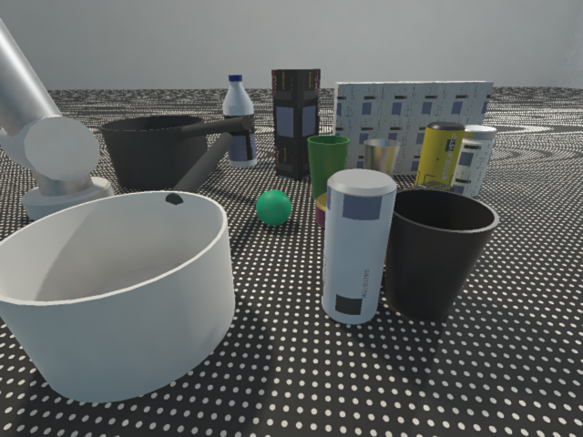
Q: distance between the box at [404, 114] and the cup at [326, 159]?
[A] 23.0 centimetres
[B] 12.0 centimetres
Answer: A
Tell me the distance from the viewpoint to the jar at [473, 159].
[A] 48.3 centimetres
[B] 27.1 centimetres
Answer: A
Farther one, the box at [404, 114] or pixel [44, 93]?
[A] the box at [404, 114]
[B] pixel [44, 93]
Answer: A
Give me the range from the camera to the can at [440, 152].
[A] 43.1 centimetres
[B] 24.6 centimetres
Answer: A
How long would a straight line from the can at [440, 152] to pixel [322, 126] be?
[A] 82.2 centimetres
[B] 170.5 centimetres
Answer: A
